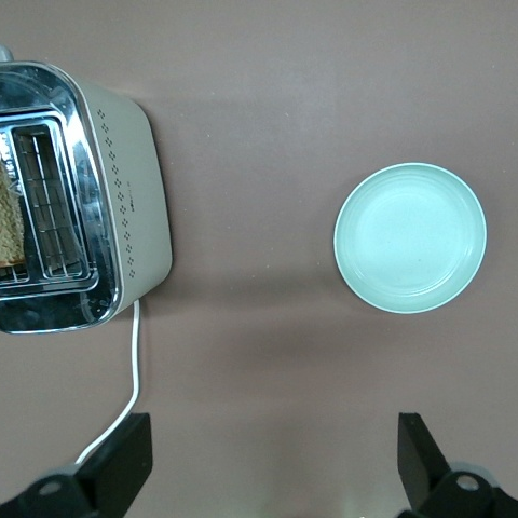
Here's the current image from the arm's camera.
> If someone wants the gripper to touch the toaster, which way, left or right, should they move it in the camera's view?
left
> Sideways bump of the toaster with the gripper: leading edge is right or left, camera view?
left
